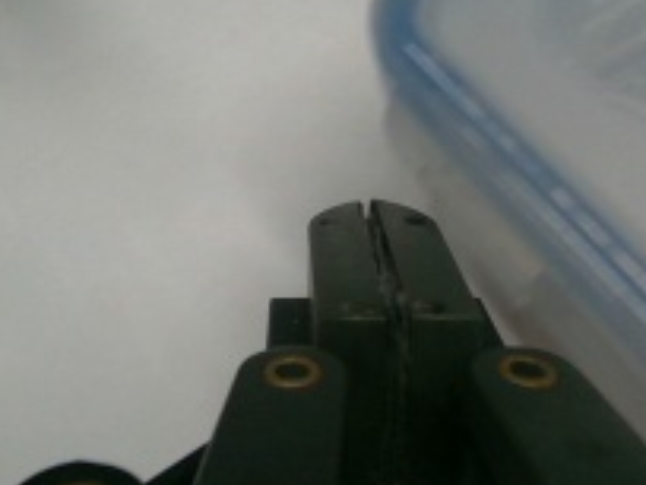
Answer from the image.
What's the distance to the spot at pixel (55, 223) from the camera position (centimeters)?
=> 14.7 centimeters
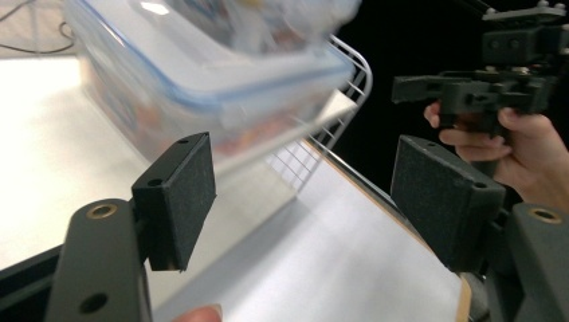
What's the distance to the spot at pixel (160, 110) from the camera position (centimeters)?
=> 14.5 centimeters
